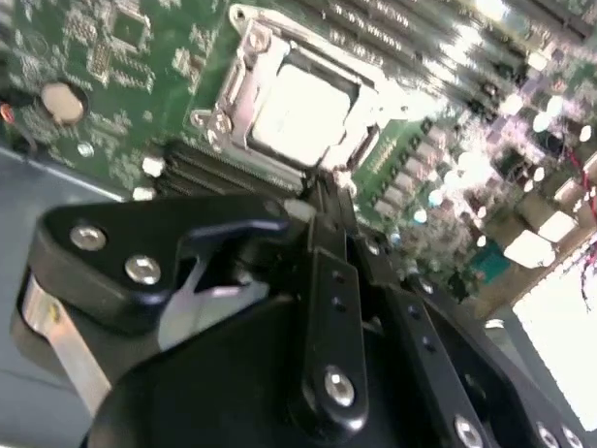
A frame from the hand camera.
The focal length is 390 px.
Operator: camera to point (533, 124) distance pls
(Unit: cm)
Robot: Depth: 20.0 cm.
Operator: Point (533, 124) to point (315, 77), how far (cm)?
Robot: Around 11.8 cm, point to point.
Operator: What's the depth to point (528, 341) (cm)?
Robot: The camera is 21.4 cm from point (528, 341).
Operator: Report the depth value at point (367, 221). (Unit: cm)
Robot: About 24.4 cm from the camera.
